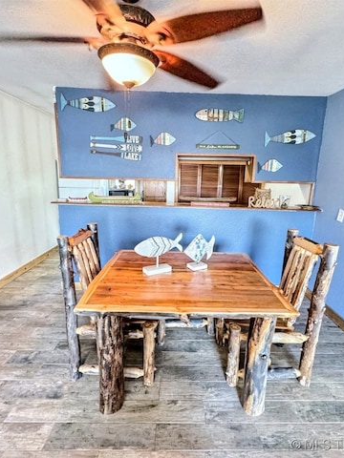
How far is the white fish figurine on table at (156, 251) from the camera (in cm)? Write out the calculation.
Opposite edges: (133, 249), (182, 249)
True span ≈ 33.3 cm
Span in pixels = 182 - 133 = 49 px
Focal length ≈ 260 px
Distance from the camera = focal length · true span / span in pixels = 260 · 33.3 / 49 = 176.7 cm
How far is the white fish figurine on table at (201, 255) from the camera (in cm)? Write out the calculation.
Opposite edges: (199, 233), (199, 270)
True span ≈ 26.7 cm
Span in pixels = 270 - 233 = 37 px
Distance from the camera = focal length · true span / span in pixels = 260 · 26.7 / 37 = 187.6 cm
